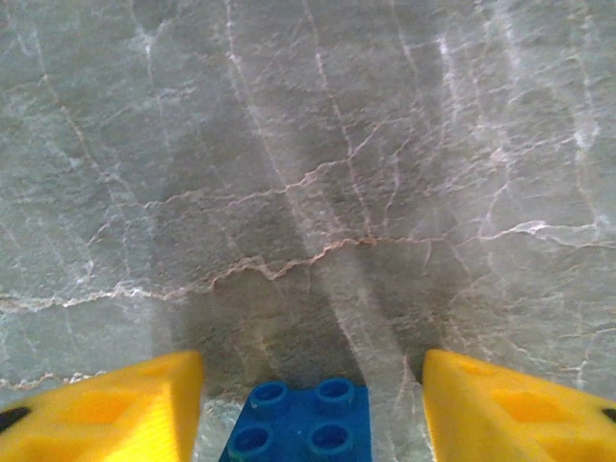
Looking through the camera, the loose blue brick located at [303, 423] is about 85 mm away.
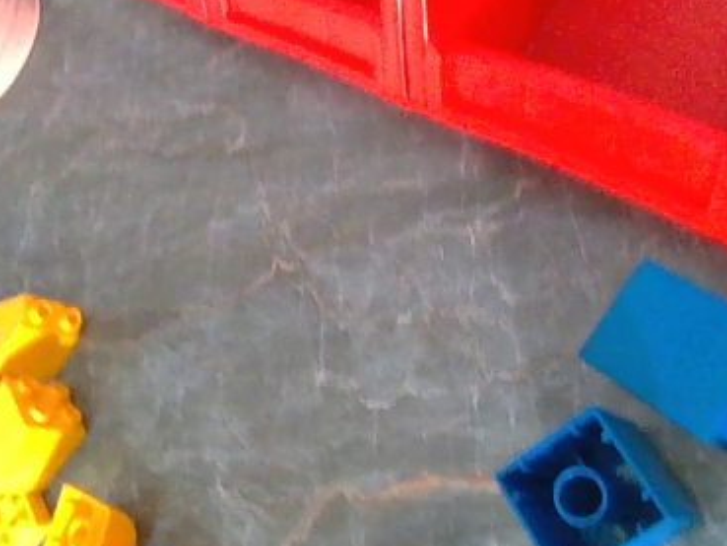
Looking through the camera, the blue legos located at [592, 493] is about 191 mm away.
